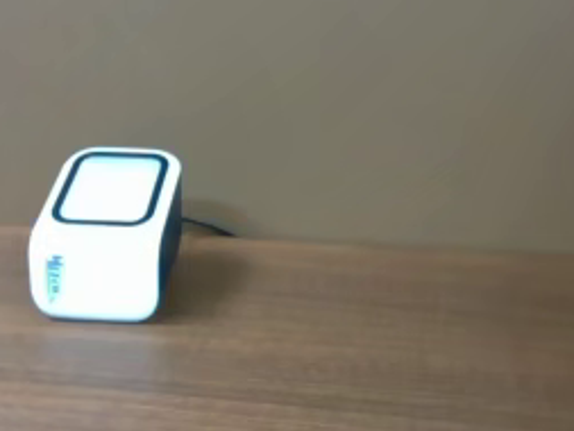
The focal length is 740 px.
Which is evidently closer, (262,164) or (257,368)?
(257,368)

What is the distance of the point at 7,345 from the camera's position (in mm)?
478

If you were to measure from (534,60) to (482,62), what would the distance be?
0.039 metres

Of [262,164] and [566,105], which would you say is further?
[262,164]

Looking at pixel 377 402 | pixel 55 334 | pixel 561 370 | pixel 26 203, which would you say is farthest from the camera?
pixel 26 203

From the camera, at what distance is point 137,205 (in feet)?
1.695

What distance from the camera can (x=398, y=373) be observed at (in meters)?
0.450

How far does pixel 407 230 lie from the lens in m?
0.623

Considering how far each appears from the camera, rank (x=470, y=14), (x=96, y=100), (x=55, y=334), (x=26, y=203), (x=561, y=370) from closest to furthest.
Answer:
(x=561, y=370) → (x=55, y=334) → (x=470, y=14) → (x=96, y=100) → (x=26, y=203)

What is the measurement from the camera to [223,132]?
23.98 inches

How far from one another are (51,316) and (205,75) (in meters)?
0.221

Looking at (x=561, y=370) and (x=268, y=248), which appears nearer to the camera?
(x=561, y=370)

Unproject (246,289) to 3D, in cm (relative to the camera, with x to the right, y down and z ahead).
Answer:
(-3.0, 5.6, 55.4)

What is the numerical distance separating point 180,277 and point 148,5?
0.688 ft

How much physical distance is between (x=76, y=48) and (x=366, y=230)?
0.909 feet

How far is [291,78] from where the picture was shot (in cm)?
58.5

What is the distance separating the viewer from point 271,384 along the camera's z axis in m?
0.439

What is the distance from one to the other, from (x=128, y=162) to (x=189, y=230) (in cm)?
10.7

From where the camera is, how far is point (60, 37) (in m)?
0.594

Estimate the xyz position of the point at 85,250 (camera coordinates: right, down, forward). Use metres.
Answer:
(-0.133, 0.024, 0.492)

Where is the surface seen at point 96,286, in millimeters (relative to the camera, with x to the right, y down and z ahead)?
(-127, 48, 497)

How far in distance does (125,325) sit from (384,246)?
0.234 m

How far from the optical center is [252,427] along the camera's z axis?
400 mm
